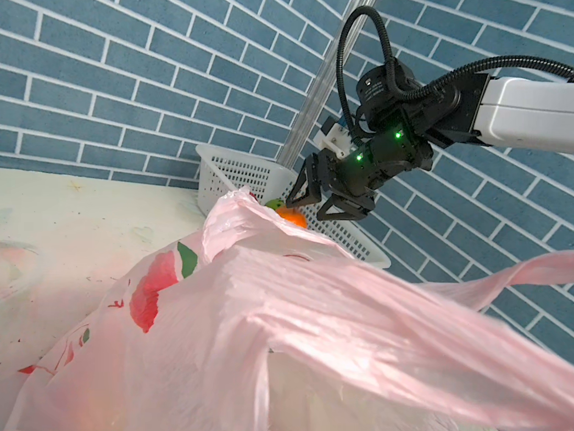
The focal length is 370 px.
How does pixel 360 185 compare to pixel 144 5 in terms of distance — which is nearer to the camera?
pixel 360 185

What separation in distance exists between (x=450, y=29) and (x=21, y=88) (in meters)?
0.72

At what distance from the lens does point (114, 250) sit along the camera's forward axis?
0.48 m

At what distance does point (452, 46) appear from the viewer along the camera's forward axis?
2.354 feet

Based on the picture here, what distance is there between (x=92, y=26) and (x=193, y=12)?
163 millimetres

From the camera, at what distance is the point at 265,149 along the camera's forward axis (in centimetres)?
88.0

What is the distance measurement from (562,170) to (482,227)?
0.450 ft

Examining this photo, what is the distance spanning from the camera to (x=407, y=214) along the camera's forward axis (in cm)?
76.2

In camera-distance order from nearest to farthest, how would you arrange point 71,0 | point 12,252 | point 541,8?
point 12,252 < point 71,0 < point 541,8

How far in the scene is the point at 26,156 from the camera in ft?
1.80

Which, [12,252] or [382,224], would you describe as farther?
[382,224]

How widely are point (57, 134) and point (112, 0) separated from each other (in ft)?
0.68

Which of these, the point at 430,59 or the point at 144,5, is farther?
the point at 430,59

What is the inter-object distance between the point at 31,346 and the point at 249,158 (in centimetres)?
54.2

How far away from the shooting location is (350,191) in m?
0.49

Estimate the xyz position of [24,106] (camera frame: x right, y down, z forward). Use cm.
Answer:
(-38.5, -14.9, 51.8)

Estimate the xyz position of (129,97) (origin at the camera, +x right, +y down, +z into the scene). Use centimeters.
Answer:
(-26.9, -18.6, 61.4)

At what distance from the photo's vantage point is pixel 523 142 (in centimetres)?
37.7

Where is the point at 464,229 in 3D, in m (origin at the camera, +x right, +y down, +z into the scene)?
(0.316, 0.027, 0.694)

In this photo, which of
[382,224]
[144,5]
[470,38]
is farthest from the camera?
[382,224]

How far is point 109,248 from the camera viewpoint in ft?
1.59

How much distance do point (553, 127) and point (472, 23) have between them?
1.387 ft

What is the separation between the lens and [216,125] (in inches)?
29.85
